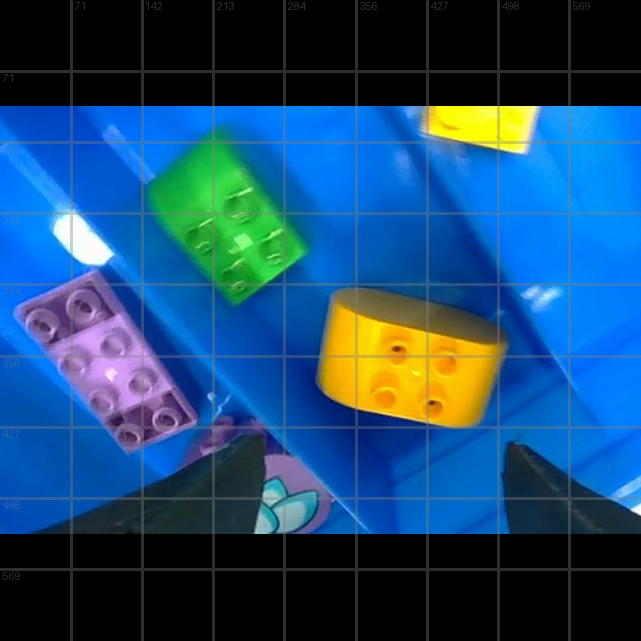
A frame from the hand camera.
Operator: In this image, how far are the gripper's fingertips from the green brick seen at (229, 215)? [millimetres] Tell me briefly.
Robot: 88 millimeters away.
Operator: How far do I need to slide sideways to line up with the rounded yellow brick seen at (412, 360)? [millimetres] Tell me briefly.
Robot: About 9 millimeters right.
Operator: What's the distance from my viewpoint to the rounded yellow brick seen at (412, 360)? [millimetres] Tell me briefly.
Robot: I'd estimate 177 millimeters.
